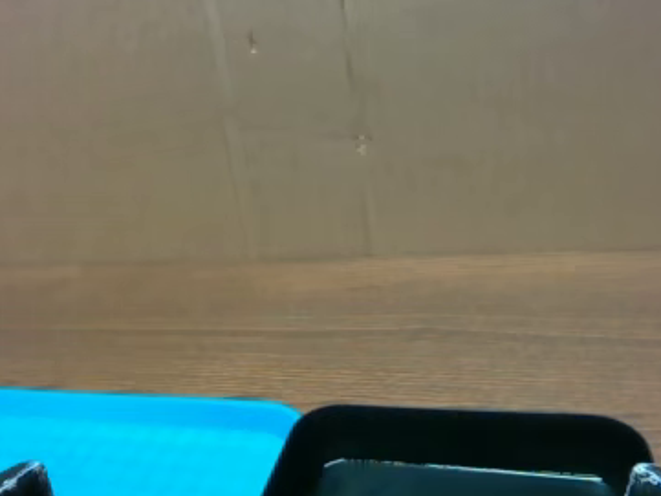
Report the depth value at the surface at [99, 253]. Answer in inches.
approx. 29.9 inches
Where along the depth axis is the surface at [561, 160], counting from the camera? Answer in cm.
approx. 57.0 centimeters
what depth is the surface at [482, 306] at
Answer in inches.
approx. 20.5 inches
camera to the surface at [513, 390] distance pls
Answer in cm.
approx. 40.6 centimeters
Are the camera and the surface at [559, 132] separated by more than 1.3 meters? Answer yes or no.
no
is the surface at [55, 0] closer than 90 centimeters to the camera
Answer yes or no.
yes
